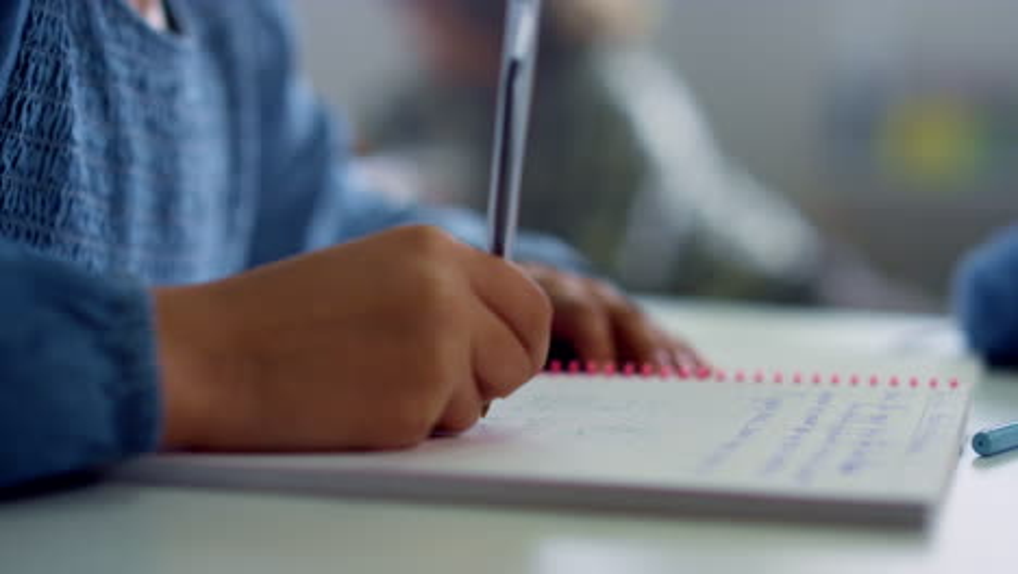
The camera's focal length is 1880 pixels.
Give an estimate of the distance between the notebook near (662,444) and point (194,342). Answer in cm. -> 11.0
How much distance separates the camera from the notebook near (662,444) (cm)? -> 43.6
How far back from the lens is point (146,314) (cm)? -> 40.7
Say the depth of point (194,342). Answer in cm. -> 42.0
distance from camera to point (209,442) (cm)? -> 42.6
